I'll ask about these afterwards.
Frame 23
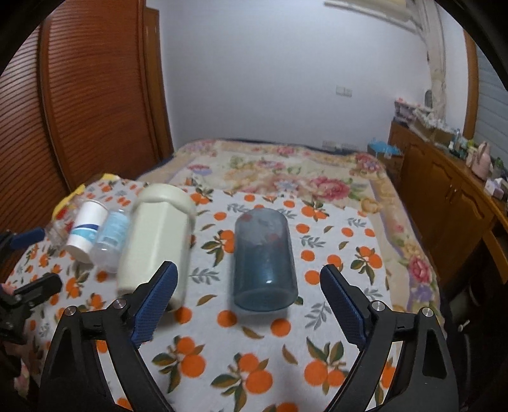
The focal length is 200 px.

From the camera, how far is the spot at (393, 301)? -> Roughly 0.407 meters.
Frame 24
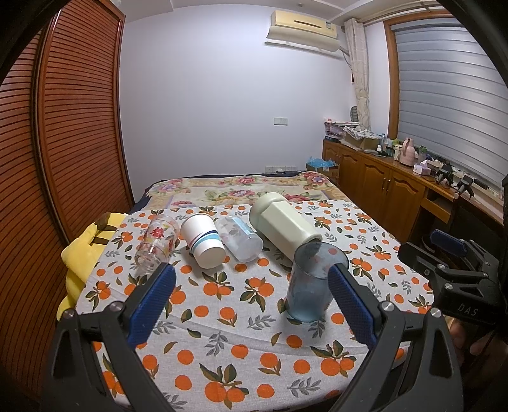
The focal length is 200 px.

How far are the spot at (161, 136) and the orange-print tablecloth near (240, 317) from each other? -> Estimated: 2.258 meters.
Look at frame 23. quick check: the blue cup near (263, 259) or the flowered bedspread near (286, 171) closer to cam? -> The nearer one is the blue cup.
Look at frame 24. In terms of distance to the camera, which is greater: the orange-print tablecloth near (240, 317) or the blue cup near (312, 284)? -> I think the orange-print tablecloth.
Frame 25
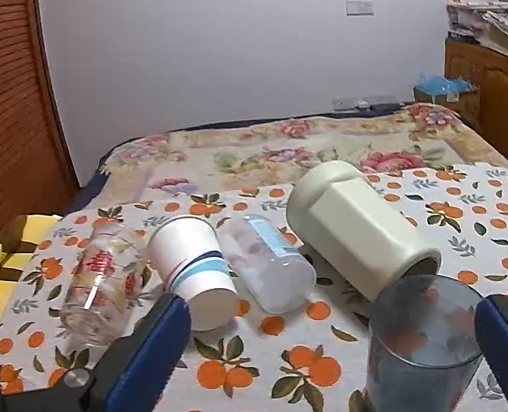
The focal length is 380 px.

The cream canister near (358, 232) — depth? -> I'd say 0.295 meters.
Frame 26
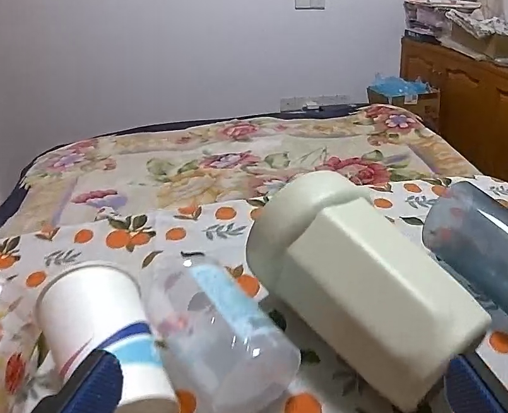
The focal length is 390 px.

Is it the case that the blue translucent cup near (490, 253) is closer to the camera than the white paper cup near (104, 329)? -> No.
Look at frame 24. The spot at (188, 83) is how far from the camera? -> Roughly 1.741 meters from the viewpoint.
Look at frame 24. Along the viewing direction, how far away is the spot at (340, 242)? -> Roughly 0.398 meters.
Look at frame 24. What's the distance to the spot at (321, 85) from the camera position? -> It's roughly 1.978 meters from the lens.
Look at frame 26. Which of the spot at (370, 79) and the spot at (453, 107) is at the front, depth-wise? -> Should be the spot at (453, 107).
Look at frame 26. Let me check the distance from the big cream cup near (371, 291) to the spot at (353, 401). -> Straight line: 0.071 meters.
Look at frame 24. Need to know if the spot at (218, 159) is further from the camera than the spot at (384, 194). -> Yes.
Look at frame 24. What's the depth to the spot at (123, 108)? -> It's about 1.691 meters away.
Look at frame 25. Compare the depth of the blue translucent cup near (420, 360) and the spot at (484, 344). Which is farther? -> The blue translucent cup near (420, 360) is further away.
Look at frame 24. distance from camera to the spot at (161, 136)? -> The depth is 1.970 meters.
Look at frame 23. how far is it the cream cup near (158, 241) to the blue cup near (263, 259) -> 0.103 meters or so.
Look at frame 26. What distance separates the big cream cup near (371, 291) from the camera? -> Maybe 0.180 meters.
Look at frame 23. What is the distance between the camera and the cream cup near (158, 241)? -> It's 0.176 meters away.
